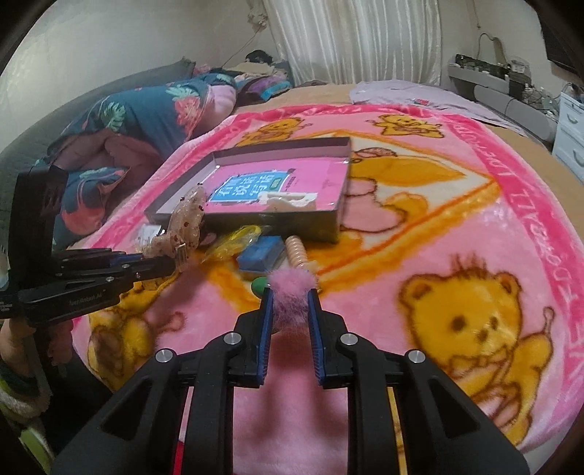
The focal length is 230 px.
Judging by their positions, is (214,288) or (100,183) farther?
(100,183)

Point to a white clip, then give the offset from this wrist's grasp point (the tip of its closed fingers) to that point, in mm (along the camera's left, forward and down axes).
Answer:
(287,200), offset (3, 133, -84)

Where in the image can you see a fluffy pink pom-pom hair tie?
[292,292]

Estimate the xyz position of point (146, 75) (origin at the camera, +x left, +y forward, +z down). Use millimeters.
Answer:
(1188, 1181, -1371)

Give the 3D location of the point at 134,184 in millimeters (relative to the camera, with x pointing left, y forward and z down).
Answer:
(522, 606, -187)

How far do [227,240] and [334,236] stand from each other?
113 millimetres

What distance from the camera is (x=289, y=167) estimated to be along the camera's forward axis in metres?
0.39

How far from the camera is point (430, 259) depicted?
0.19 metres

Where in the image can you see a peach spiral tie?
(298, 252)

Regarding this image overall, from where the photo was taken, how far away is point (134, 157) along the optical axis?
56.1 centimetres

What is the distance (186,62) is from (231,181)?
216.8 cm

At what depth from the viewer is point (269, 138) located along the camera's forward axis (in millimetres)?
540

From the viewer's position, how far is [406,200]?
260 mm

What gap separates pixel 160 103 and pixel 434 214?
0.74 meters

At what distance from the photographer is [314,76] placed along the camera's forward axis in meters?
2.20

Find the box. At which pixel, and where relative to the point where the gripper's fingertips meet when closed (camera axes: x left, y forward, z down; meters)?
(336, 223), offset (-0.044, 0.086, -0.053)

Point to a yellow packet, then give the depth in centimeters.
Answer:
[237,237], 23.0 centimeters

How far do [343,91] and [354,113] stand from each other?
66.6cm

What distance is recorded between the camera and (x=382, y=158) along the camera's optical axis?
35.8 centimetres

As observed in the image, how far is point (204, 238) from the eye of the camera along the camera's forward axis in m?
0.26

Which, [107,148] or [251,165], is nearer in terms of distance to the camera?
[251,165]

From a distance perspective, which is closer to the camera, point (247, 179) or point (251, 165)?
point (247, 179)
